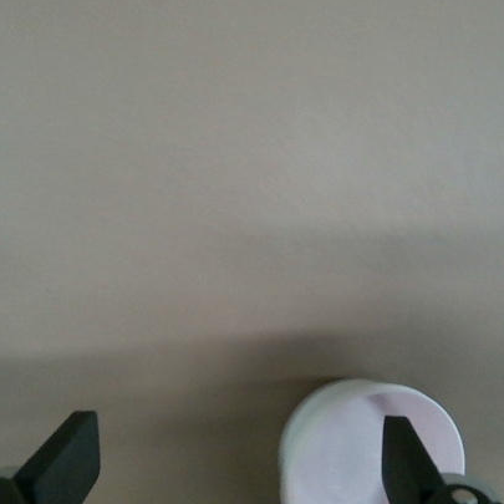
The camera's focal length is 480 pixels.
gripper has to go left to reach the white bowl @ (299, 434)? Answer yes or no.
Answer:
No.
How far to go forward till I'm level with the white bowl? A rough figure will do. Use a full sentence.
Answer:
The axial distance from the jaws to the white bowl is 12 cm.
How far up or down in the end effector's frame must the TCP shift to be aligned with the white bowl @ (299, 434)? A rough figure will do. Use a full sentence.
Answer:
The up/down move of the end effector in its own frame that lines it up with the white bowl @ (299, 434) is 5 cm down.
